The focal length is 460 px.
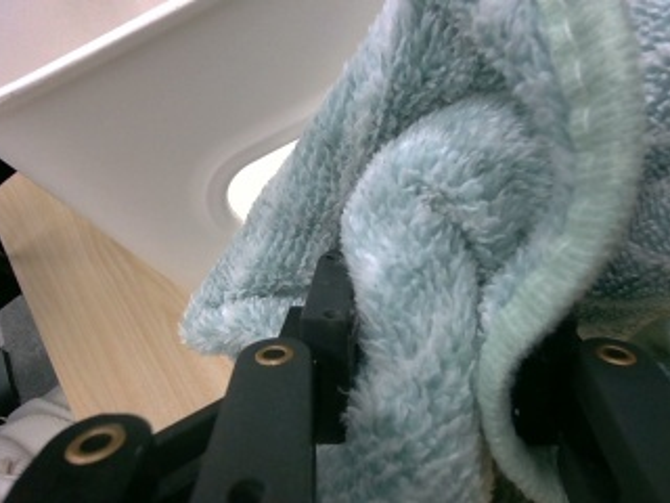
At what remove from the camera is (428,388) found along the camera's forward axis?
7.2cm

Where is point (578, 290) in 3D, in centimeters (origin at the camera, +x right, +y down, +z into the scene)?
(3.7, 0.6, 6.6)

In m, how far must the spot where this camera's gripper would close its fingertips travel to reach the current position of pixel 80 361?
0.226

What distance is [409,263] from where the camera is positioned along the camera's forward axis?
7.5cm

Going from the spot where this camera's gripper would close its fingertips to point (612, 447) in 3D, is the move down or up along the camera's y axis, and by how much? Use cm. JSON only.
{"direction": "down", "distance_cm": 1.8}

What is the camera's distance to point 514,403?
0.075m

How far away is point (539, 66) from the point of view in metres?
0.062

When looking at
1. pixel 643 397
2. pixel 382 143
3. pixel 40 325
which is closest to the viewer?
pixel 643 397

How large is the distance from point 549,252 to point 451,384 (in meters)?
0.026

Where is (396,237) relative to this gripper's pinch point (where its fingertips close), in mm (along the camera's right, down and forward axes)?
(-9, -9, -35)

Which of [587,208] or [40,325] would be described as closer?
[587,208]

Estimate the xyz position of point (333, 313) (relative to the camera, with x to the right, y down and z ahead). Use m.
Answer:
(0.000, 0.010, 0.077)

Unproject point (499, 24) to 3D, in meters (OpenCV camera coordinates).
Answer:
(0.023, -0.032, 0.062)

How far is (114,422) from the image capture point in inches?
2.56

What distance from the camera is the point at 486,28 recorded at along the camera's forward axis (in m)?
0.064

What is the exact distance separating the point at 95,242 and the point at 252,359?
11.77 inches

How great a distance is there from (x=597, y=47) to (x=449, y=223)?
0.032 metres

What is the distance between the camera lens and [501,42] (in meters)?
0.064

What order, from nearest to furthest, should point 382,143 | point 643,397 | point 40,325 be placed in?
point 643,397 < point 382,143 < point 40,325

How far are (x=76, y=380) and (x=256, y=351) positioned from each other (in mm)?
228

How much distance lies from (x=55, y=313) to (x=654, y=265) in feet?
1.055

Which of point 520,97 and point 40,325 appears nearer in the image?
point 520,97

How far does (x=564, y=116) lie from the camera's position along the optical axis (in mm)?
63

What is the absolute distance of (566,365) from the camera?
7.0 centimetres

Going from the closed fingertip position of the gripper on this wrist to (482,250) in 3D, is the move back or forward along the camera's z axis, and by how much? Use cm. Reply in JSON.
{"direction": "back", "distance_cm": 3.7}

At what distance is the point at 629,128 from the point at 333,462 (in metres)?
0.071
